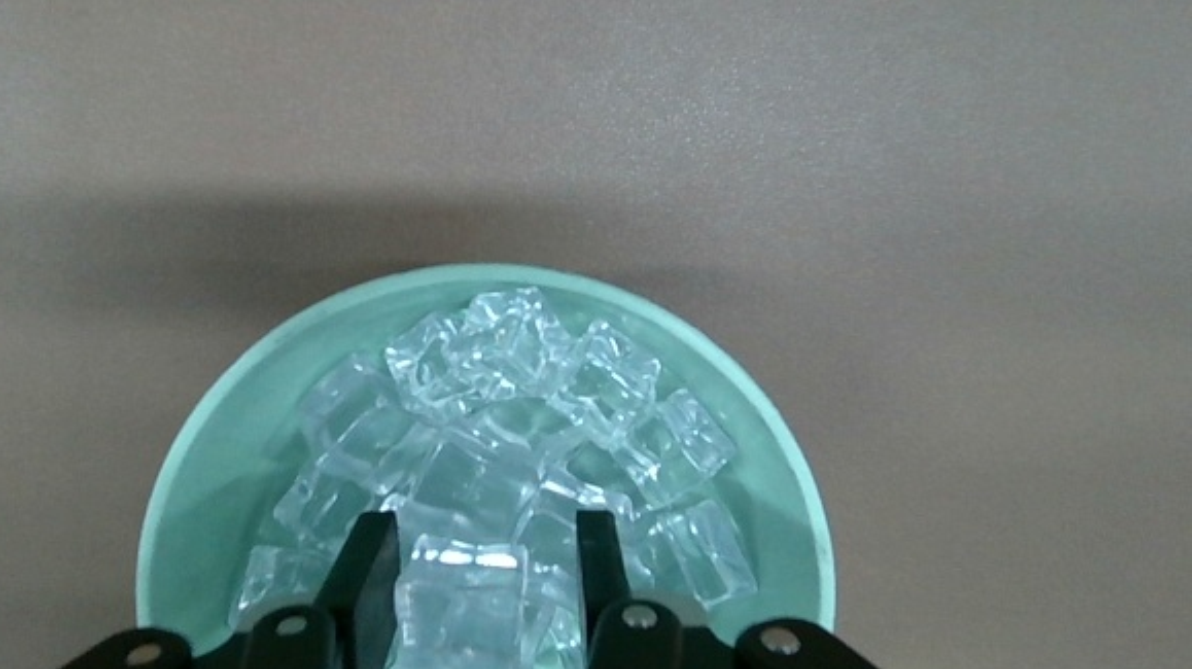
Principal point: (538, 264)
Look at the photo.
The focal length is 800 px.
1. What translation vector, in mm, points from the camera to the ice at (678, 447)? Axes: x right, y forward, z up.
(30, 171, -39)
